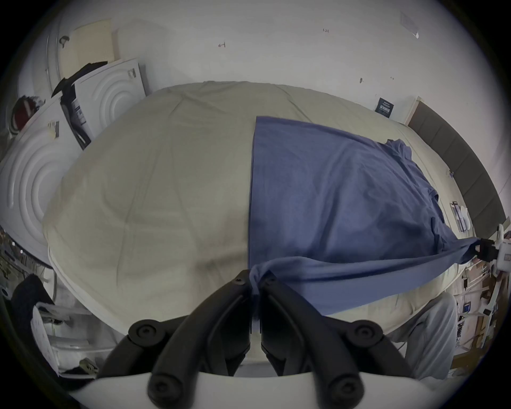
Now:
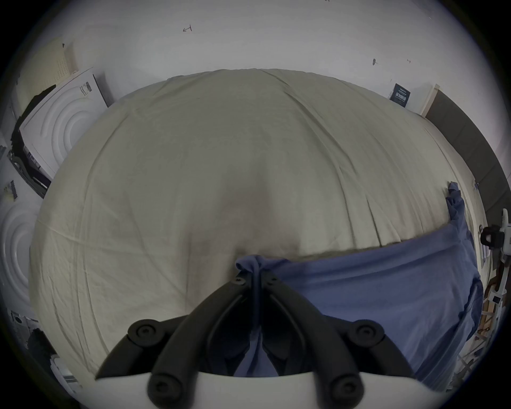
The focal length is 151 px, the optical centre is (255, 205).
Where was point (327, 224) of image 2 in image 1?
[303, 140]
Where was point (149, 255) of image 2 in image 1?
[226, 141]
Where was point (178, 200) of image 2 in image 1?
[240, 128]
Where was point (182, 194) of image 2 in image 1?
[241, 126]
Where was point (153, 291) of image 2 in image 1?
[227, 151]
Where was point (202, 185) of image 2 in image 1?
[251, 125]
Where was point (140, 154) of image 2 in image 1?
[209, 114]
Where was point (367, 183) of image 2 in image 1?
[326, 134]
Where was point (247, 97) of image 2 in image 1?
[267, 100]
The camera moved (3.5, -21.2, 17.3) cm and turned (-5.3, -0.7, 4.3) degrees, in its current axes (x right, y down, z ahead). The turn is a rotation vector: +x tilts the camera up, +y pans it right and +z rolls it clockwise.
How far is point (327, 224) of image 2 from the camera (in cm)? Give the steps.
In image 1: (303, 140)
Lens distortion: too large to triangulate
Depth by eye ≈ 13.9 cm
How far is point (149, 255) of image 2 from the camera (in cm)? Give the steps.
In image 1: (226, 141)
Lens distortion: too large to triangulate
Depth by eye ≈ 12.2 cm
